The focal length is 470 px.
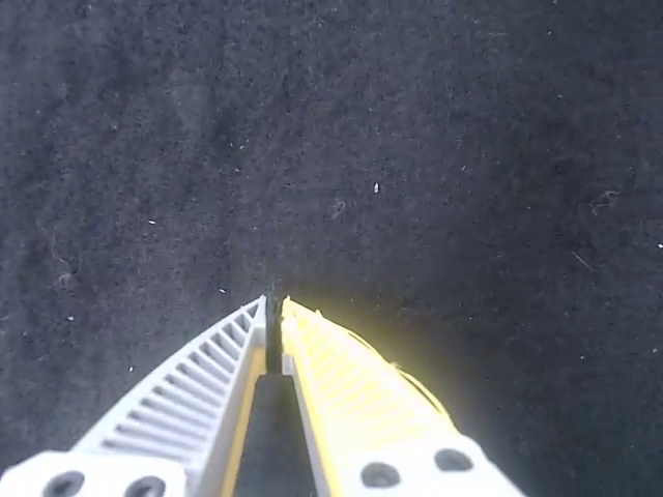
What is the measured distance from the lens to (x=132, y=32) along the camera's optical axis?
0.585 ft

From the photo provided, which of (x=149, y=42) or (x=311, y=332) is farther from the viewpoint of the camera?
(x=149, y=42)

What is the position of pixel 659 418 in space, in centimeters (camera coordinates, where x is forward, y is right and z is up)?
(14.4, 10.1, -5.3)

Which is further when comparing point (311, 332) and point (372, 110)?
point (372, 110)

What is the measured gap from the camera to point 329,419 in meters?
0.091

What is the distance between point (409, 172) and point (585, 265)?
6.5 cm

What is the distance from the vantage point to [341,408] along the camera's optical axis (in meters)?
0.093

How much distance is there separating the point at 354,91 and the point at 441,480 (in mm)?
134

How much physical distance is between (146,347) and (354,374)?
3.02 inches

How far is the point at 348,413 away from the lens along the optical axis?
0.092m

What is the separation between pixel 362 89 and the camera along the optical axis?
16.9cm

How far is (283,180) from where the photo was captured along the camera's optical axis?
162 mm

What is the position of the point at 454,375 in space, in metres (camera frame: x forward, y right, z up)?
(0.146, 0.038, -0.040)

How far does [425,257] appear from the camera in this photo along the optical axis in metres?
0.155

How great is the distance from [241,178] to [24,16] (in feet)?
0.367

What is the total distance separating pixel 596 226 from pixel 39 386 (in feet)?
0.604

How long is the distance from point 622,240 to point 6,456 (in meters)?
0.203

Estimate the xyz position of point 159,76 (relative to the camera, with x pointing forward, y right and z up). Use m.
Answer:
(0.173, -0.064, 0.063)

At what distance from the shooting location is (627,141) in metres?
0.163

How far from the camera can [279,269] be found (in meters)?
0.155
